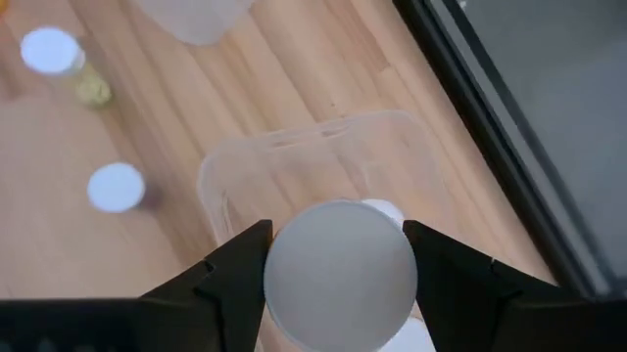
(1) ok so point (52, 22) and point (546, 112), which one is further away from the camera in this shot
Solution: point (546, 112)
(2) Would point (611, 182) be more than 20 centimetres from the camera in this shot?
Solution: yes
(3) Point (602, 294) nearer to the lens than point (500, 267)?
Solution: no
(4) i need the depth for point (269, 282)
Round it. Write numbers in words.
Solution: nine centimetres
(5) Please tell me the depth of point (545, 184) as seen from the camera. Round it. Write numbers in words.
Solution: thirty centimetres
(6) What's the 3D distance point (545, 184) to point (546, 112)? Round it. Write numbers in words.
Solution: eight centimetres
